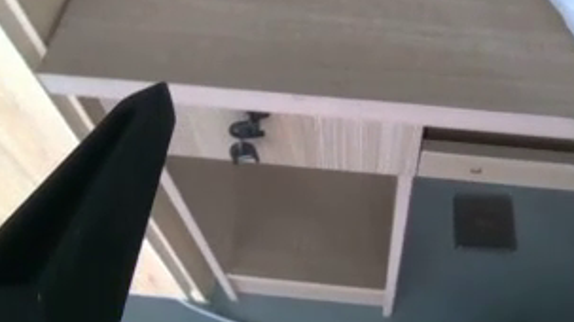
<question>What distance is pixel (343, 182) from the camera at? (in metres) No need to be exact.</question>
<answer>about 1.14 metres</answer>
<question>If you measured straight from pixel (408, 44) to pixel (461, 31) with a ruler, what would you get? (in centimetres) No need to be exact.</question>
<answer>about 5 centimetres</answer>
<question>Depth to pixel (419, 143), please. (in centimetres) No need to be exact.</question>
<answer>about 56 centimetres</answer>
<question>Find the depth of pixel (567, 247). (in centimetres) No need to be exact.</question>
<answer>about 115 centimetres</answer>
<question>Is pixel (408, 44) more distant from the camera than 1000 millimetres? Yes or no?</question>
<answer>no</answer>
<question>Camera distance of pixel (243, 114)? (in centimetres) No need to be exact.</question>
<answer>about 54 centimetres</answer>
